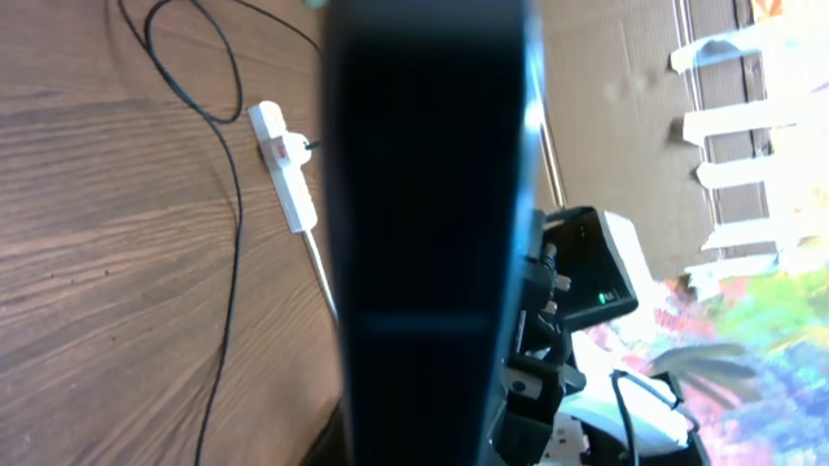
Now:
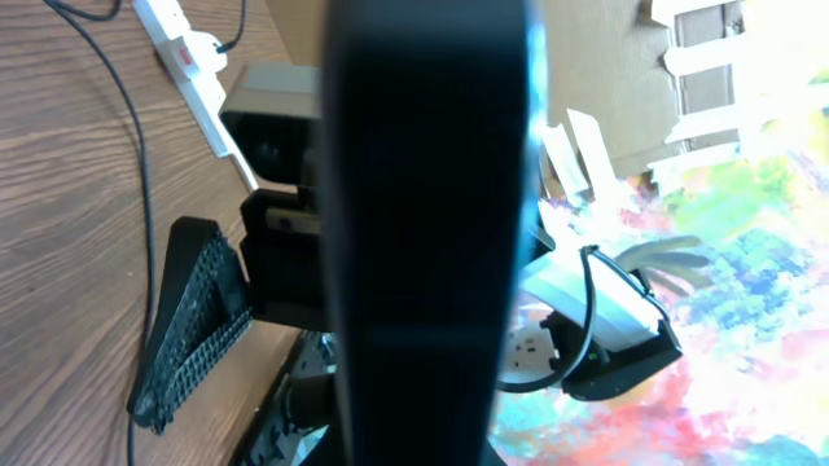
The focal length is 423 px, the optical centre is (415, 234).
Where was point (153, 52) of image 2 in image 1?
[256, 146]
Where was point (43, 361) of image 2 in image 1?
[148, 390]
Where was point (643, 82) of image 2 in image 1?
[677, 192]
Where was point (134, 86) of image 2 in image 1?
[240, 172]
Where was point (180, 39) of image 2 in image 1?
[280, 138]
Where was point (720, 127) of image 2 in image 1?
[757, 239]
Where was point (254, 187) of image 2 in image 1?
[318, 264]
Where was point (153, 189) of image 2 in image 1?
[242, 256]
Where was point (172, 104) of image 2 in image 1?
[265, 187]
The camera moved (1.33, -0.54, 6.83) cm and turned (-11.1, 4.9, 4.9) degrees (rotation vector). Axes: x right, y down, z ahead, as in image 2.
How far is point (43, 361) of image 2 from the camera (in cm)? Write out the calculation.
Same point in image 1: (148, 390)
Lens distortion: small
Without the rotation = (148, 390) rotated by (11.1, -4.9, -4.9) degrees = (123, 332)
Disparity in x = 123 - 43 = 80 px
Pixels from centre = 123 - 415 = -292 px
Depth = (focal length * move right - pixels from centre * move ahead) / disparity = (423 * 1.33 - (-292) * 6.83) / 80 = (562.59 - (-1994.36)) / 80 = 2556.95 / 80 = 32.0 cm
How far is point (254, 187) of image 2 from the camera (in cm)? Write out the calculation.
Same point in image 1: (318, 264)
Lens distortion: small
Without the rotation = (318, 264) rotated by (11.1, -4.9, -4.9) degrees = (278, 192)
Disparity in x = 278 - 254 = 24 px
Pixels from centre = 278 - 415 = -137 px
Depth = (focal length * move right - pixels from centre * move ahead) / disparity = (423 * 1.33 - (-137) * 6.83) / 24 = (562.59 - (-935.71)) / 24 = 1498.3 / 24 = 62.4 cm
